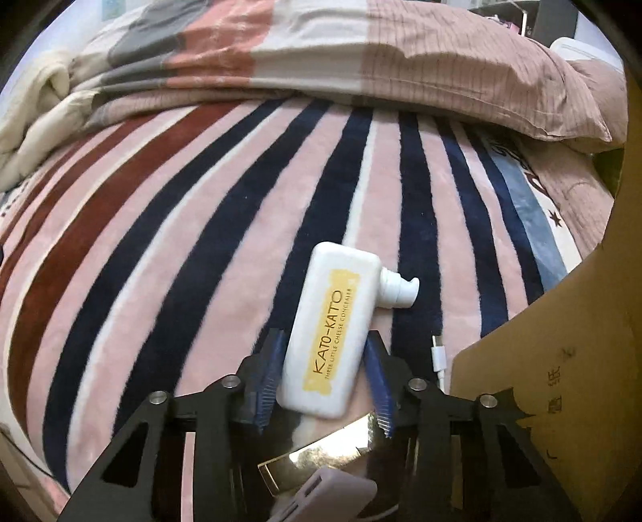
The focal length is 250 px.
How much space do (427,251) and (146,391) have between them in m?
0.205

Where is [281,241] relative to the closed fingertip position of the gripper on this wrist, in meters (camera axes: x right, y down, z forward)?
(-0.027, -0.058, 0.033)

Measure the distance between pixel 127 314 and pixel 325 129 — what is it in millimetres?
281

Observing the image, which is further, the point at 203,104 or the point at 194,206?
the point at 203,104

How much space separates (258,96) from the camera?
1.015 feet

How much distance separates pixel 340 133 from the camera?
0.859 feet

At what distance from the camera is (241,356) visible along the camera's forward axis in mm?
121

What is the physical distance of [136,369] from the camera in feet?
0.347

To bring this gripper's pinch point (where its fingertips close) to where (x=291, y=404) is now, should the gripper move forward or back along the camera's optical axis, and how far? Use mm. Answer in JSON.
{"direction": "back", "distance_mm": 25}

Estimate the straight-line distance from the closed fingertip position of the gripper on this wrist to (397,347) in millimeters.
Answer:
43

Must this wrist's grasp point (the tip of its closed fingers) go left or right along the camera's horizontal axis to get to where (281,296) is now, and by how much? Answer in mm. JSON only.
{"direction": "left", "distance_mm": 24}

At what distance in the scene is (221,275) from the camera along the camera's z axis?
0.145m

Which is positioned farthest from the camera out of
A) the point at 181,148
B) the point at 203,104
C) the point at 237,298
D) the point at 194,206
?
the point at 203,104

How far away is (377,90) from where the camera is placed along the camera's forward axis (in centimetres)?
27.1

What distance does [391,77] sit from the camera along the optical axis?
25.4 cm

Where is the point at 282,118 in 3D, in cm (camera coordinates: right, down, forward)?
(-5.0, -20.7, 27.9)

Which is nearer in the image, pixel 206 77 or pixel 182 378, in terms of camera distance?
pixel 182 378

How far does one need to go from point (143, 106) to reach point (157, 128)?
11.2cm

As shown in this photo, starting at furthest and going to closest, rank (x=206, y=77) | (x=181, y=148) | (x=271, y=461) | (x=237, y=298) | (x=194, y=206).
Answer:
(x=206, y=77), (x=181, y=148), (x=194, y=206), (x=237, y=298), (x=271, y=461)

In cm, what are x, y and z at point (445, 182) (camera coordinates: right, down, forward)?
(13.4, -9.8, 22.7)

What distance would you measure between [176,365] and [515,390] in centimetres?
16.2

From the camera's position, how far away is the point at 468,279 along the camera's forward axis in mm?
160

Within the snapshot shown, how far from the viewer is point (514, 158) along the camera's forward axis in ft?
1.015

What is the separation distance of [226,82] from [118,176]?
0.218 meters

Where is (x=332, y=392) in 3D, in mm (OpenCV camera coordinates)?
(6, 55, 105)

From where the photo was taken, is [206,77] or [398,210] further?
[206,77]

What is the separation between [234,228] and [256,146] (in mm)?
120
